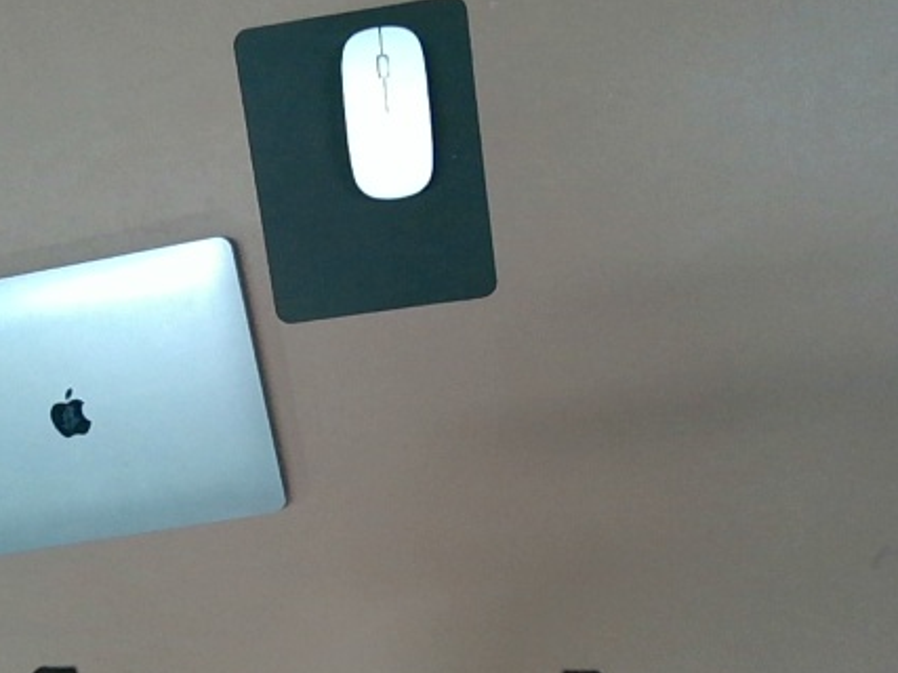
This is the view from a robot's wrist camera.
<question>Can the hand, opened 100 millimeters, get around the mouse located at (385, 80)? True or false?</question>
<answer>True.</answer>
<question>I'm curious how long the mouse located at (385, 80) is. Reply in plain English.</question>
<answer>The estimate for the length of the mouse located at (385, 80) is 113 millimeters.</answer>
